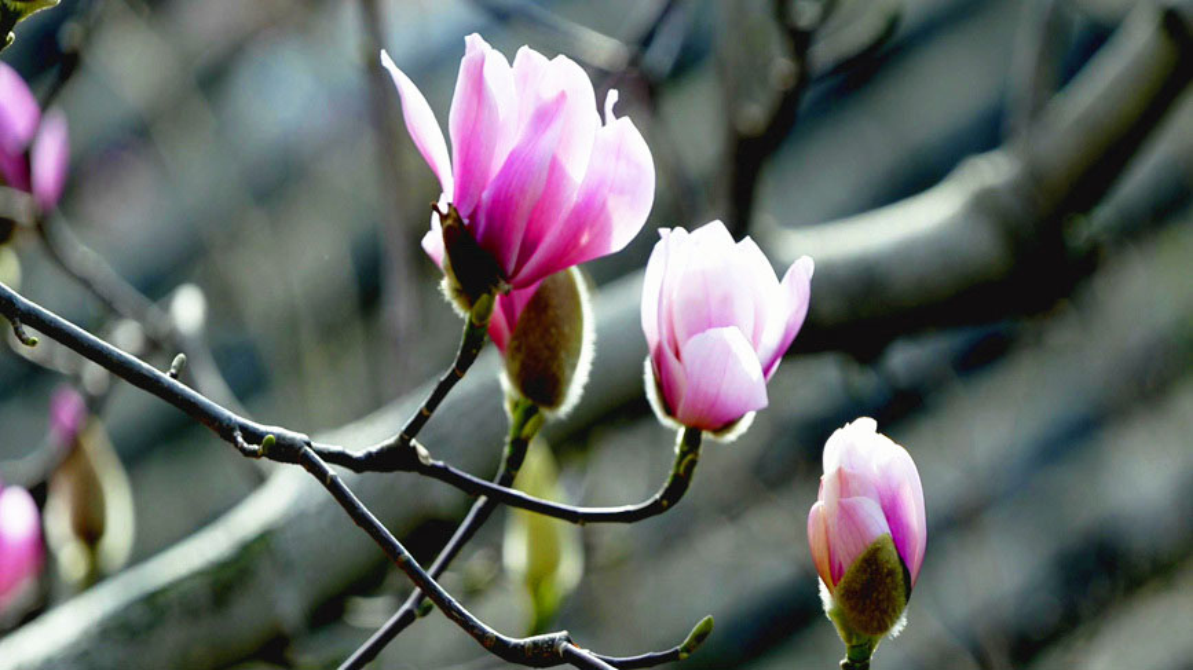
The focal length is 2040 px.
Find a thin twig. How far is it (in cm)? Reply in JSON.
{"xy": [533, 502], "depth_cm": 44.8}
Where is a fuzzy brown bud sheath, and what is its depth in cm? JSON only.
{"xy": [552, 344], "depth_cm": 51.0}
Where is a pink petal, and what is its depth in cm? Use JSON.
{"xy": [566, 149], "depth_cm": 45.6}
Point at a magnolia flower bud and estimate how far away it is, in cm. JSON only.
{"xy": [866, 534], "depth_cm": 47.7}
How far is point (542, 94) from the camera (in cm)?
45.3
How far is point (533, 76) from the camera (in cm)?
45.4
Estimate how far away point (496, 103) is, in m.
0.453
